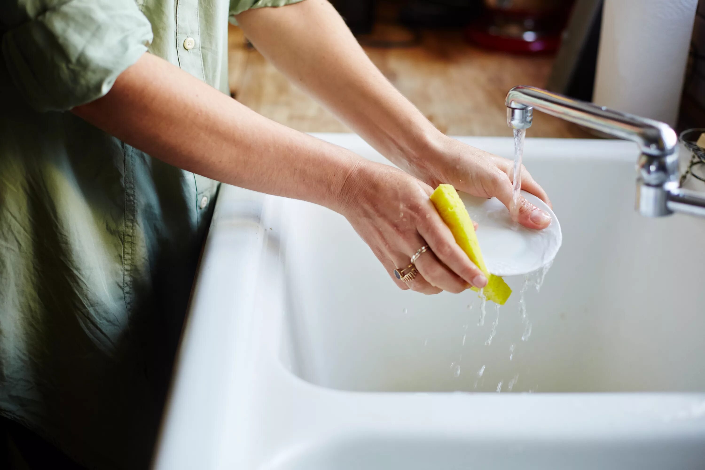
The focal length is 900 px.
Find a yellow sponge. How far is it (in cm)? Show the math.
Pixel: (467, 238)
Edge pixels: (439, 185), (503, 304)
Size in pixels = √((503 − 439)² + (304 − 185)²) = 135 px
Physical size ≈ 11.8 cm
Distance from the camera = focal length × physical size / size in pixels = 900 × 11.8 / 135 = 78.7 cm
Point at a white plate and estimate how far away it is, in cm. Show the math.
Pixel: (512, 236)
Edge pixels: (459, 193), (553, 260)
Size in pixels = √((553 − 459)² + (260 − 193)²) = 115 px
Physical size ≈ 11.0 cm
Distance from the camera = focal length × physical size / size in pixels = 900 × 11.0 / 115 = 86.1 cm
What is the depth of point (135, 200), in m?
0.85
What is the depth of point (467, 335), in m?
1.16
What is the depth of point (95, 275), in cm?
83.7
